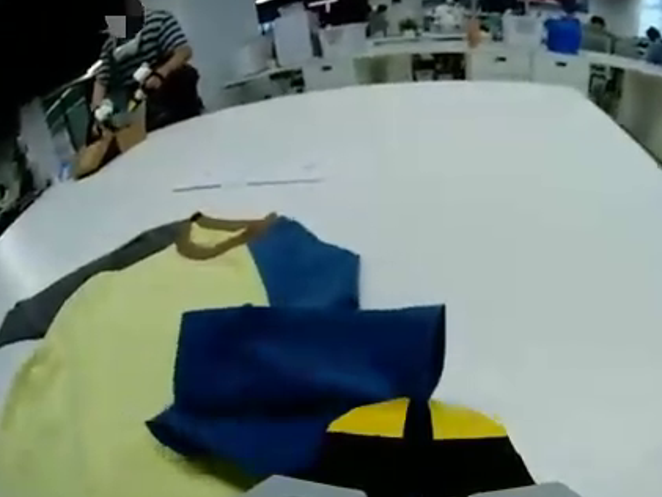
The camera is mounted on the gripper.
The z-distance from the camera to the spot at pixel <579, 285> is 187 millimeters.
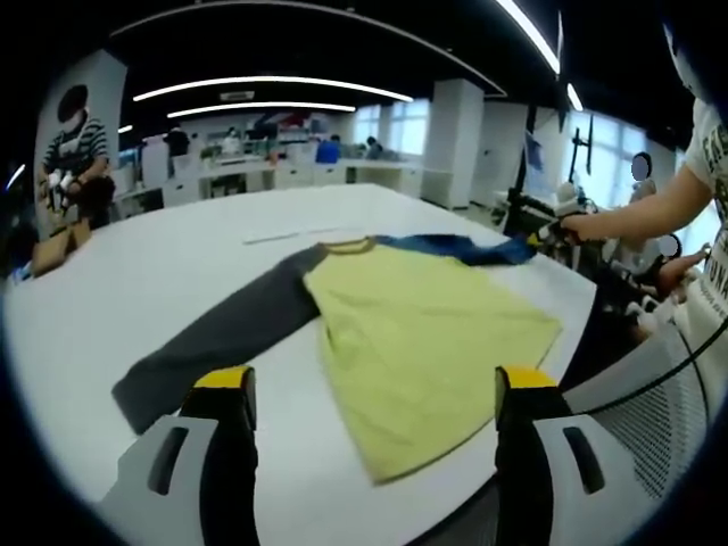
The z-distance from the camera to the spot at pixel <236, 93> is 3553 millimeters.
